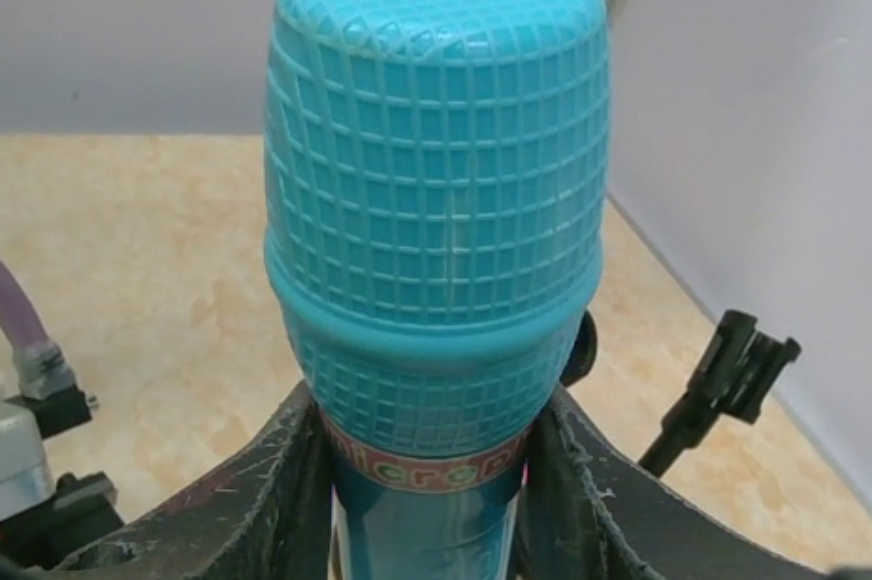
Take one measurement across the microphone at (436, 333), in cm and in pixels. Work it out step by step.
Actual size ≈ 3.6 cm
Edge pixels: (289, 333), (577, 333)
Apparent size = 577 − 289 = 288 px
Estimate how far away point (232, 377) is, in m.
0.538
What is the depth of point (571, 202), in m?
0.092
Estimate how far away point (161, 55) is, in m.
0.714
